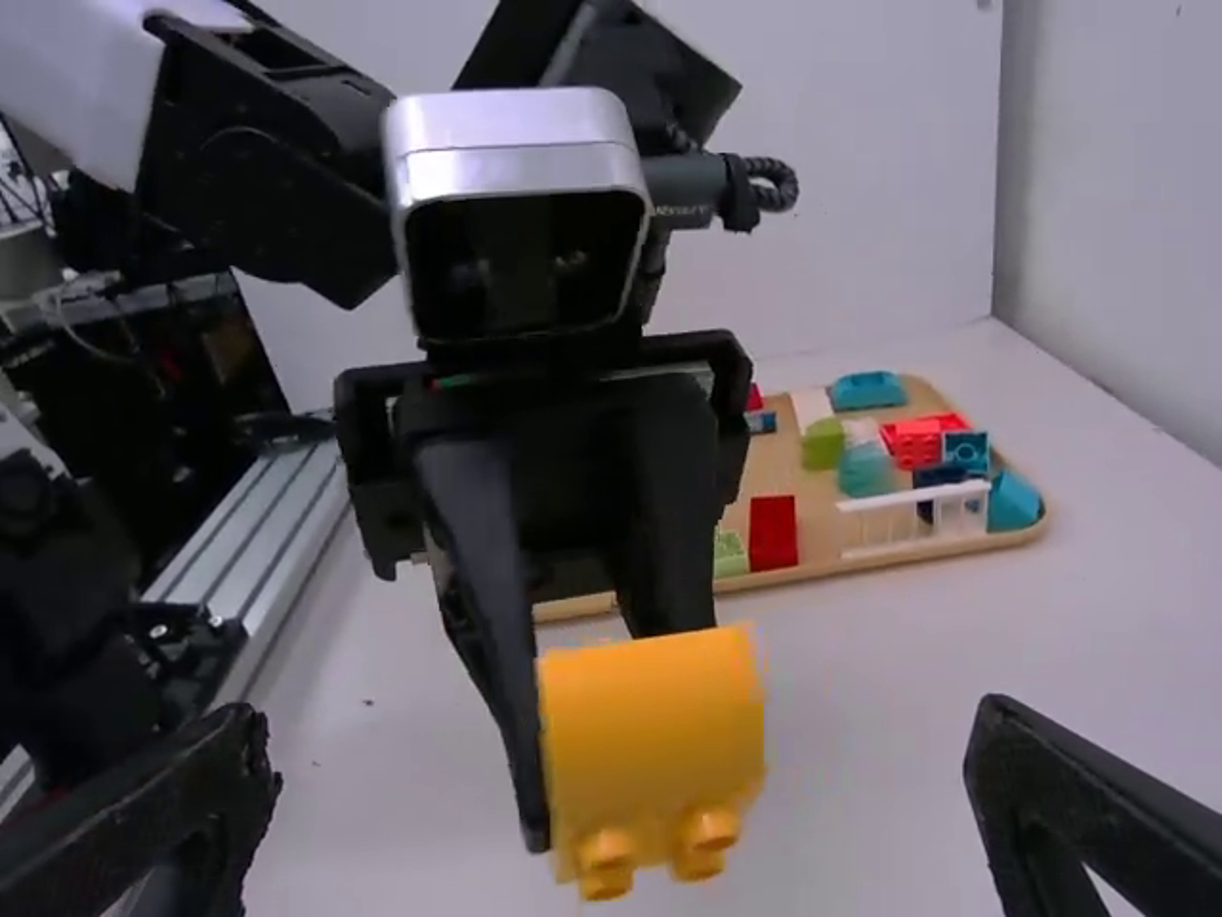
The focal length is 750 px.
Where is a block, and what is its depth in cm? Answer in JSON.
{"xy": [653, 736], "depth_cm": 10.5}
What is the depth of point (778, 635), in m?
0.454
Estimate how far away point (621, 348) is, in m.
0.183
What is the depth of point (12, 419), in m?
0.334
